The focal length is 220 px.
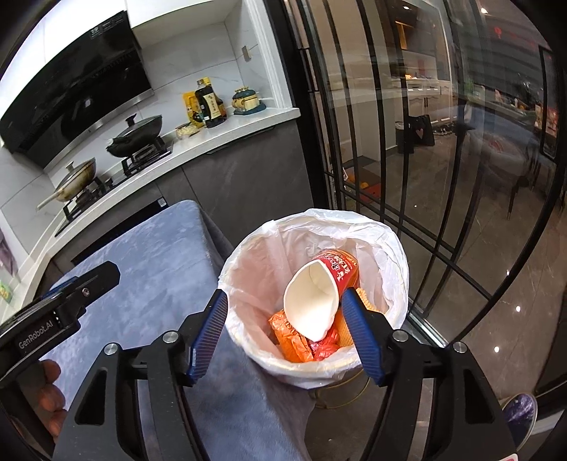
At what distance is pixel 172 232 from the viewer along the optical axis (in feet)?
1.40

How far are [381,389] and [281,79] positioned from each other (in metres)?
1.35

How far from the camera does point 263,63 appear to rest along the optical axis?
73.8cm

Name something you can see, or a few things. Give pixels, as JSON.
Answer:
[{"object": "black-framed glass doors", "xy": [426, 177]}, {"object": "floor", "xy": [489, 340]}]

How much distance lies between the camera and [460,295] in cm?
52.3

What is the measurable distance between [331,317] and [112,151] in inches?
42.25

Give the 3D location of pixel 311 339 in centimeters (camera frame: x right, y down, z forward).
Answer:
(4.4, 16.9, 34.0)

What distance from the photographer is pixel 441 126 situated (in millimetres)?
360

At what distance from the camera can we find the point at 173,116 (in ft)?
3.35

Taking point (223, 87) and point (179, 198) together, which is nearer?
point (179, 198)

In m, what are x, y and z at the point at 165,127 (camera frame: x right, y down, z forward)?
(-0.702, -0.656, 1.036)

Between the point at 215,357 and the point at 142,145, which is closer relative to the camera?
the point at 215,357

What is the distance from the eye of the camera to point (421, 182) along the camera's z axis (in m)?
0.52

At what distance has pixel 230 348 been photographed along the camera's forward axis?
223 millimetres

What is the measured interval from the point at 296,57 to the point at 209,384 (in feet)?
3.41

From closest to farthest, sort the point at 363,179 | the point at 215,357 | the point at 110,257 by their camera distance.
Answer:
the point at 215,357 < the point at 110,257 < the point at 363,179

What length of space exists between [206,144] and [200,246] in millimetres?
525

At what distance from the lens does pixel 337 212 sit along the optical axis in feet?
1.09
